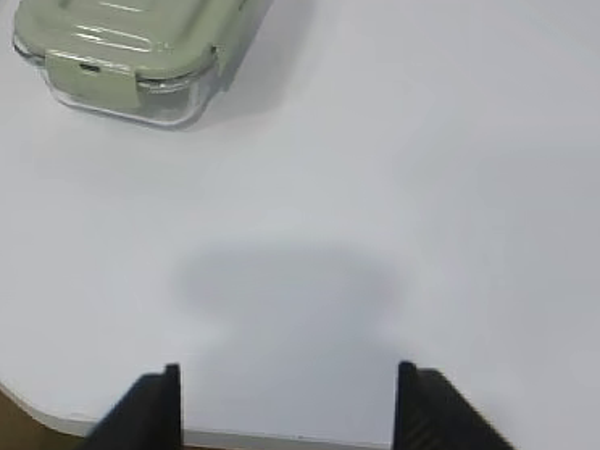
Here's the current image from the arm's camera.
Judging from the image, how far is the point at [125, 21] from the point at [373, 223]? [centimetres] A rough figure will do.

16 cm.

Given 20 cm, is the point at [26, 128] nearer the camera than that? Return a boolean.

False

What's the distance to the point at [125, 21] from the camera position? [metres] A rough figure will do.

0.39 m.

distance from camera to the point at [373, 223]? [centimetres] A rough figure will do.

39 cm.

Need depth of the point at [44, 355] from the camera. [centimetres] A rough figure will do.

34 cm.

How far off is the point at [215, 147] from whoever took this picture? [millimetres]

419 mm.

